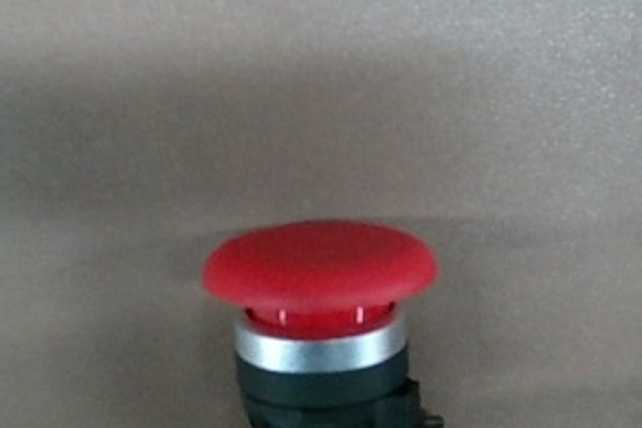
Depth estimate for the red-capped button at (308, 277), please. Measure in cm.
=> 13 cm
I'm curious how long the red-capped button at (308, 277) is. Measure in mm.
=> 36 mm
